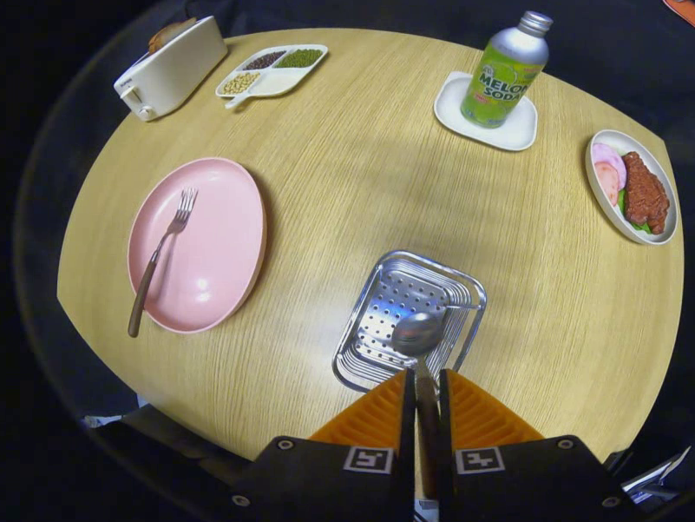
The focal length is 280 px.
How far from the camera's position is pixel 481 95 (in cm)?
22.5

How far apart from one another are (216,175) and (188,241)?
8.9cm

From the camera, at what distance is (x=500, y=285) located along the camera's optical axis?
0.795 feet

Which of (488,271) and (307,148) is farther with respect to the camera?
(307,148)

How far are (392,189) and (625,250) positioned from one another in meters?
0.297

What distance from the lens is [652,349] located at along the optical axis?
0.610 ft

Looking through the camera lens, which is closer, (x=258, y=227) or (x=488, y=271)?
(x=488, y=271)

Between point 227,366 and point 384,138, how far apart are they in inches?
13.10

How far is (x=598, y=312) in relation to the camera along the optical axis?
216 millimetres

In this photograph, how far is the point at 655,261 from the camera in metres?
0.207

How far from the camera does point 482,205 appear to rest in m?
0.261

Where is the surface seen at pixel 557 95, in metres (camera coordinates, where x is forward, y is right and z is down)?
(0.276, 0.296, -0.305)

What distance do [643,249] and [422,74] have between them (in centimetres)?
42.0

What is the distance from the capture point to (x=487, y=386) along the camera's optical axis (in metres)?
0.224

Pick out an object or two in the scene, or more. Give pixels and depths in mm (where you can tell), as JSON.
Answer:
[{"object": "bench", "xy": [388, 180], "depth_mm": 281}, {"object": "fork", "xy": [147, 275]}, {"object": "spoon", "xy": [419, 336], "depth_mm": 234}, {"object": "wire cutlery holder", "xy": [458, 283]}, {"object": "pink plate", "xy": [214, 257], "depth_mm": 283}, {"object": "bottle", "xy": [508, 71], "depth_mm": 171}]

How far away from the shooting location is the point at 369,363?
0.803ft

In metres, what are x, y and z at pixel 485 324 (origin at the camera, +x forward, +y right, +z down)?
(0.237, 0.126, 0.070)
